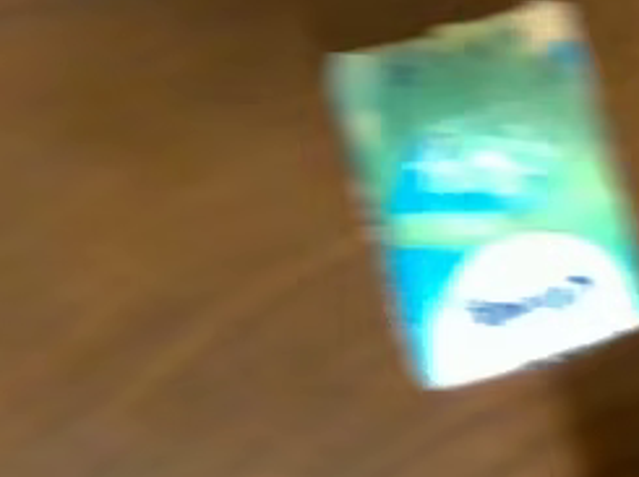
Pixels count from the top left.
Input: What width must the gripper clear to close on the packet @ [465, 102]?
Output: Looks like 54 mm.
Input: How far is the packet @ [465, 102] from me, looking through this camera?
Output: Depth: 176 mm.
